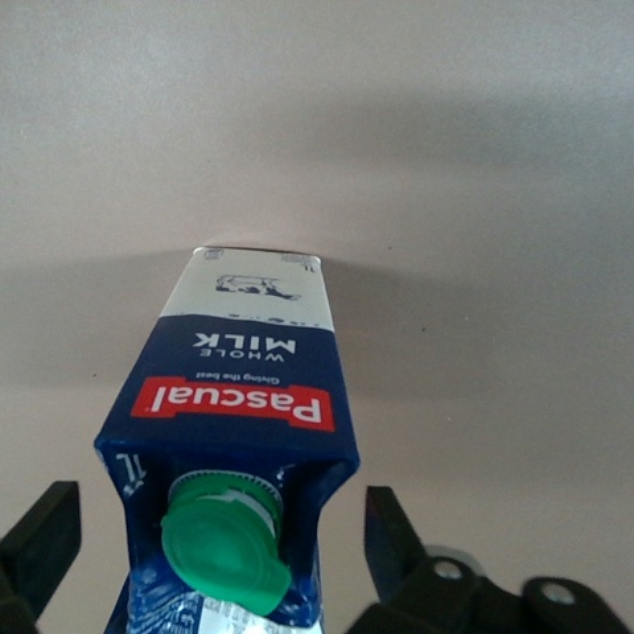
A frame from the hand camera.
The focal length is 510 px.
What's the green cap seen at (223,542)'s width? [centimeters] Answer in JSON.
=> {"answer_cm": 3.0}
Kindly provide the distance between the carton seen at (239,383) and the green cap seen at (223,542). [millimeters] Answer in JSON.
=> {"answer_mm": 49}
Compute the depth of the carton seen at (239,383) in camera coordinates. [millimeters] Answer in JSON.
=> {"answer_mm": 159}
